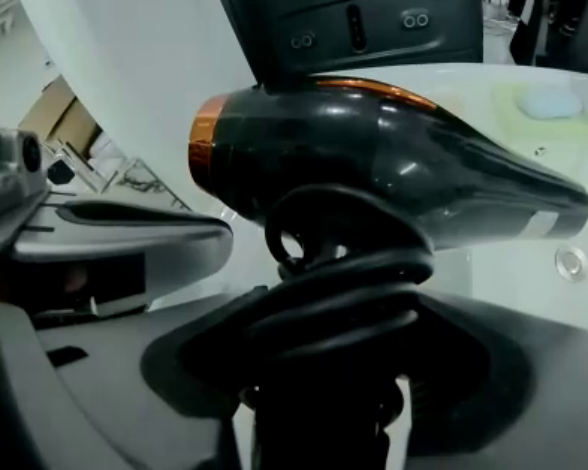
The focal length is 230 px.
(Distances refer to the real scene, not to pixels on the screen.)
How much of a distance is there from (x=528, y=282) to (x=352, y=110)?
20.5 cm

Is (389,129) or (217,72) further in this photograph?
(217,72)

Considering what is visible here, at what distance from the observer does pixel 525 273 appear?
135 millimetres

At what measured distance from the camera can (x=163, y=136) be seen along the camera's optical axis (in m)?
0.311

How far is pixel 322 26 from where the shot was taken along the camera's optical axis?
0.320 metres

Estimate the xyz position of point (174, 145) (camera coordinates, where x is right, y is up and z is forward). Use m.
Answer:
(-0.194, 0.132, 0.326)

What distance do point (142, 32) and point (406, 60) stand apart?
47.4cm

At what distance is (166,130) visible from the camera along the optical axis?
29.9cm

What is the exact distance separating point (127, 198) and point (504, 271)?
23.47 inches

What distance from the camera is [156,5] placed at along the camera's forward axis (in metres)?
0.202

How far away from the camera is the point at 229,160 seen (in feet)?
0.341

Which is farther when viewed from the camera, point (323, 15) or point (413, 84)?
point (323, 15)

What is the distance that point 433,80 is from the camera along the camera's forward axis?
22.1 cm

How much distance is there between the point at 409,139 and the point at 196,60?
388 mm

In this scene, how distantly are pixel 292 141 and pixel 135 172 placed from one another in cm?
47.3

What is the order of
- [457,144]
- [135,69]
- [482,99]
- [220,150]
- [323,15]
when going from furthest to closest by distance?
1. [323,15]
2. [135,69]
3. [482,99]
4. [220,150]
5. [457,144]

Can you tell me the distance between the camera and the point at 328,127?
8.7 centimetres

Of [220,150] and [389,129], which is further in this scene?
[220,150]

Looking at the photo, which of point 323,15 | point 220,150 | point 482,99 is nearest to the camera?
point 220,150

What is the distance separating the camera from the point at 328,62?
385 millimetres

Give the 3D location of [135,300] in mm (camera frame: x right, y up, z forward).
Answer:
(-70, -31, 94)

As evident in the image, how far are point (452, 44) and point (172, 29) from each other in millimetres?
521

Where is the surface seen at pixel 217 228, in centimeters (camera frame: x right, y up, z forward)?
(-4.3, 0.3, 12.9)
